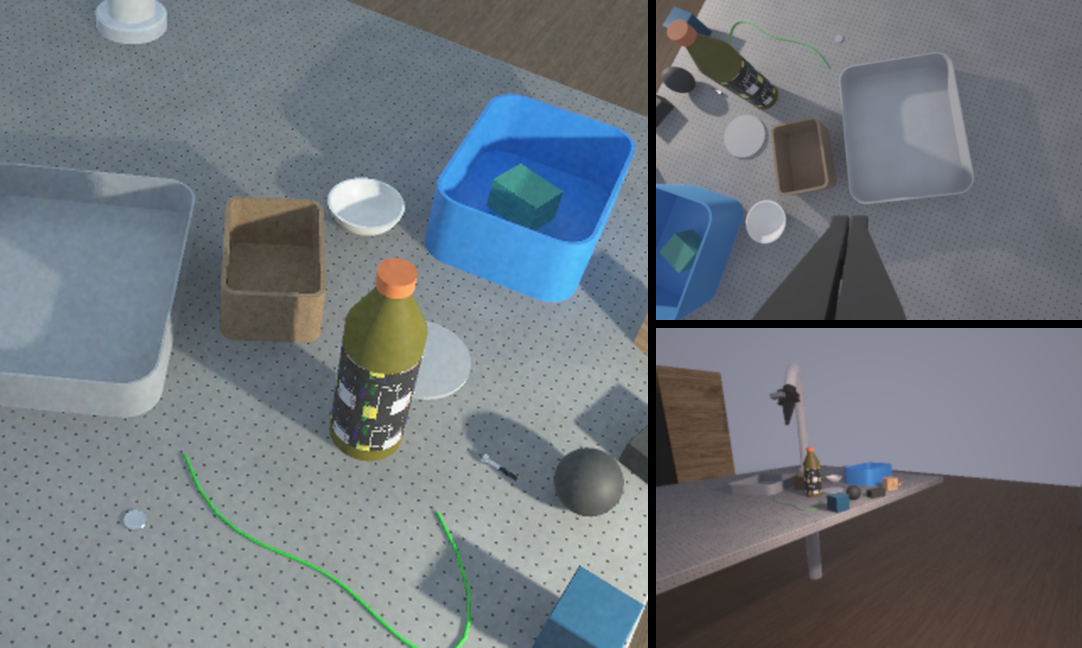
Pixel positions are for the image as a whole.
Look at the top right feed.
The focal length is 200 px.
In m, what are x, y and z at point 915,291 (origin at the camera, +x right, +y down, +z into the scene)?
(0.088, 0.245, 0.378)

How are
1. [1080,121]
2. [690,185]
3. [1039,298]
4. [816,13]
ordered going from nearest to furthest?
[1039,298] < [1080,121] < [690,185] < [816,13]

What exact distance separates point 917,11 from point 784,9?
12.52 inches

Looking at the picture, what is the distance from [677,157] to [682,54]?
0.260 m

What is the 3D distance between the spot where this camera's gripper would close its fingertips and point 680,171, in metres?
0.535

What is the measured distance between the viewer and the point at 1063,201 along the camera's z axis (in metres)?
0.377

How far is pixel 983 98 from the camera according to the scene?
1.368ft

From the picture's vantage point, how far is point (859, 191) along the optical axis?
0.410 metres

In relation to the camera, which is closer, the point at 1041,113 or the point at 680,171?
the point at 1041,113

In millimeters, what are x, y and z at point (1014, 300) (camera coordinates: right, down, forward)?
(260, 251, 361)

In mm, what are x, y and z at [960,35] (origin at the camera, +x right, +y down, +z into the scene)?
(199, -272, 441)

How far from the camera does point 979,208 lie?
0.388m

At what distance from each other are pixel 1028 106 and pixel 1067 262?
0.967 feet

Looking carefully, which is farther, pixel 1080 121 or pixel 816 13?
pixel 816 13

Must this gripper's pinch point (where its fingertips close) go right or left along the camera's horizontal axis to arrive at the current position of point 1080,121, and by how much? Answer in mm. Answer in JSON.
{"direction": "right", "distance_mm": 424}

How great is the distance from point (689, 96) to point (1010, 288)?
793 millimetres

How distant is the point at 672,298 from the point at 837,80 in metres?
0.558

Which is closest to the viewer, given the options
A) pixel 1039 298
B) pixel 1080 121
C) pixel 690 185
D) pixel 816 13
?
pixel 1039 298

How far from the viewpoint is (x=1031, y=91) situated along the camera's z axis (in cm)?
41.0

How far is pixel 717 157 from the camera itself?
1.486 ft

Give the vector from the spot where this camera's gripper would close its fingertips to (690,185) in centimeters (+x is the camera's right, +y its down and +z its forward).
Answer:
(-37.6, 1.7, 31.9)

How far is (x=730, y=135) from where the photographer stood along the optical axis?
0.453m

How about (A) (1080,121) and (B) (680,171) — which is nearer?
(A) (1080,121)

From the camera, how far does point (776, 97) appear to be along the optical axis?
1.487ft

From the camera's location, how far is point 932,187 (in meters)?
0.398

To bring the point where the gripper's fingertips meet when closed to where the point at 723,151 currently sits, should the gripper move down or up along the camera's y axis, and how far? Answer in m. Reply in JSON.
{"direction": "up", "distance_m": 0.056}

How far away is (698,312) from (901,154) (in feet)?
1.707
